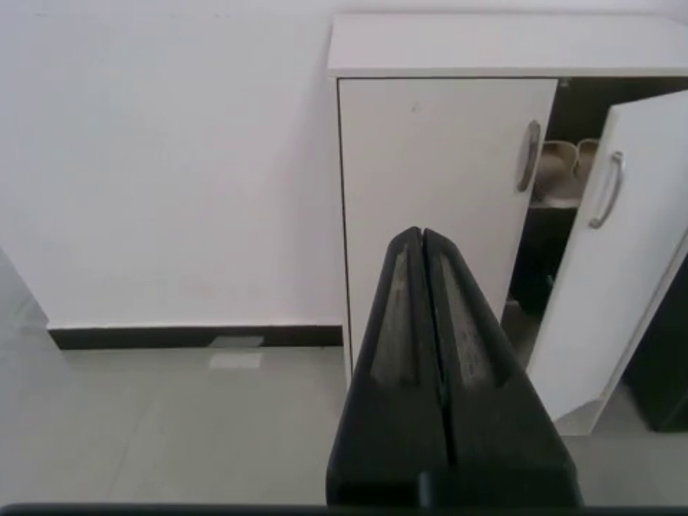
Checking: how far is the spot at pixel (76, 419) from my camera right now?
Looks like 1022 mm.
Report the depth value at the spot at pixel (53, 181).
I'd say 890 mm.
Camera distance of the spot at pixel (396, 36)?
572 mm, roughly.
